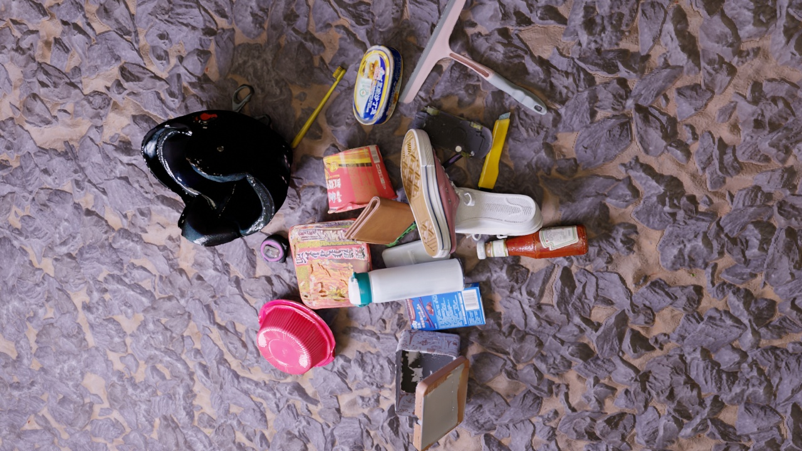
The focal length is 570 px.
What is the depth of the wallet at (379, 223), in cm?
107.9
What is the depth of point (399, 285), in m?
1.091
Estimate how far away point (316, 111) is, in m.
1.124
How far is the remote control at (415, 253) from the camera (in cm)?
117.1
